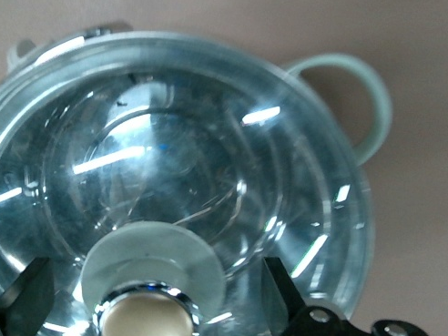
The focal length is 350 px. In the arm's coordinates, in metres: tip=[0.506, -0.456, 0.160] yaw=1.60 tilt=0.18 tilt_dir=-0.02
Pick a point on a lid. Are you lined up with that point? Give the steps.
Lid: at (159, 146)
Going straight down, the gripper lands at: (158, 264)
Gap right in the image ≈ -0.004 m
Gap up in the image ≈ 0.029 m
Image right, in the arm's axes = (cos(yaw), sin(yaw)) = (cos(1.60), sin(1.60)) = (-0.029, 1.000)
Image up, in the arm's axes = (-sin(yaw), cos(yaw)) = (-1.000, -0.029)
Move = gap right × image right + gap up × image up = -0.004 × (-0.029, 1.000) + 0.029 × (-1.000, -0.029) = (-0.029, -0.005) m
New position = tip + move = (0.506, -0.456) + (-0.029, -0.005) = (0.477, -0.461) m
Length of the move = √((-0.029)² + (-0.005)²) = 0.029 m
Lined up (within 0.02 m)? 0.029 ≥ 0.02, so no
